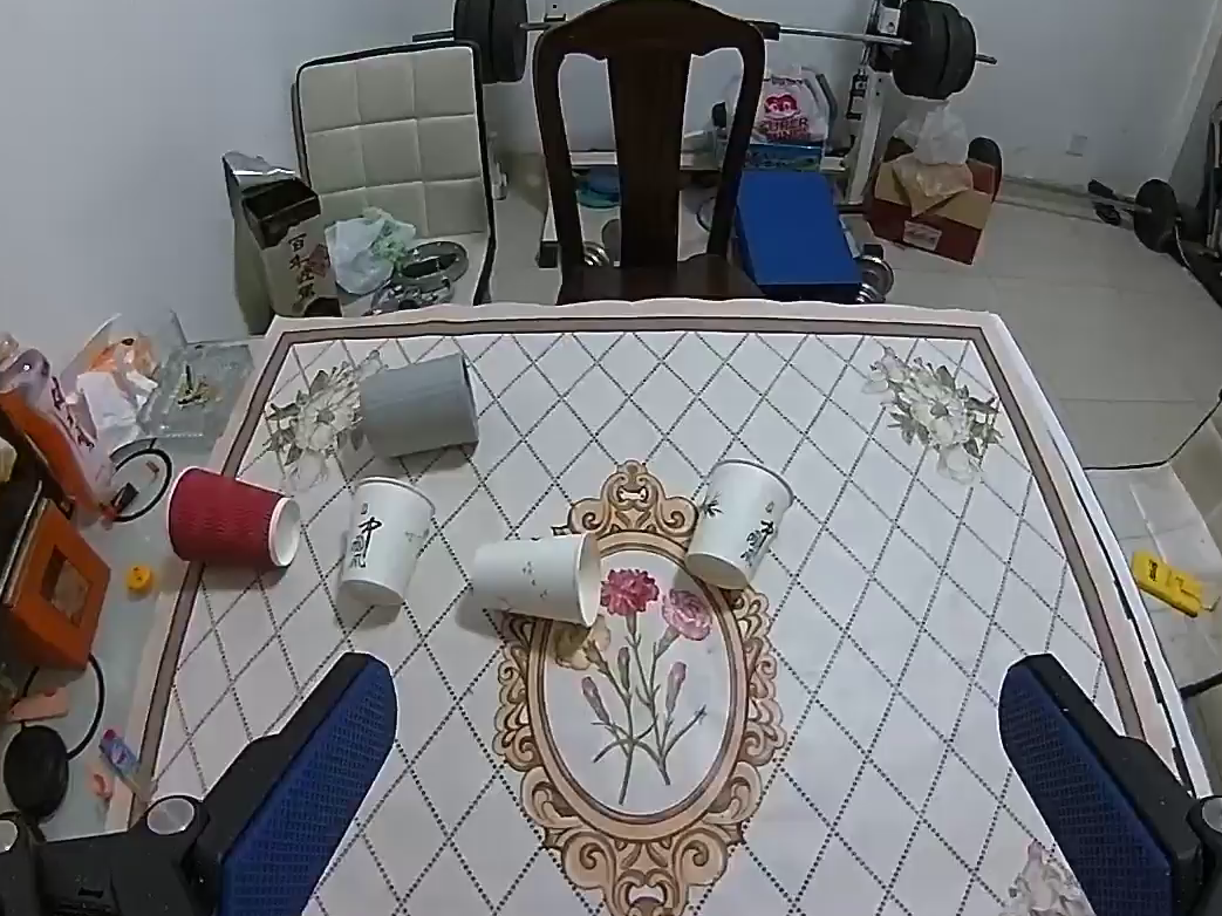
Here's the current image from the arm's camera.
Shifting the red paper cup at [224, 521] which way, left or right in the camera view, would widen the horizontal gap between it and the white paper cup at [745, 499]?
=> Left.
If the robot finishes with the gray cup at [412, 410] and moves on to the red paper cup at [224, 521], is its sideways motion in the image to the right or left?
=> Left.
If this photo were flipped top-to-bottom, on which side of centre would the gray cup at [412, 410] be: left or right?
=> Left.
